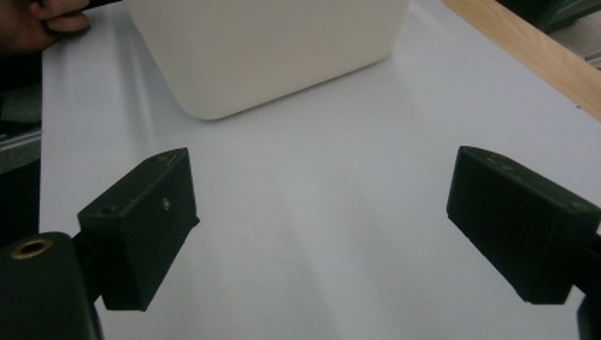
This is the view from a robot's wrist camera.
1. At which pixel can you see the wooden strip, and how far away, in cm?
<532, 48>, 38 centimetres
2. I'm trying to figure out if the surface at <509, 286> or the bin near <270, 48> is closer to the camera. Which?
surface at <509, 286>
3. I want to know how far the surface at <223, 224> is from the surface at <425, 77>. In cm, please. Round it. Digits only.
26
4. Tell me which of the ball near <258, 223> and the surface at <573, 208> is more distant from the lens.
not found
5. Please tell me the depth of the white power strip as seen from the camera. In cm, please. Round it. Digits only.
not in view
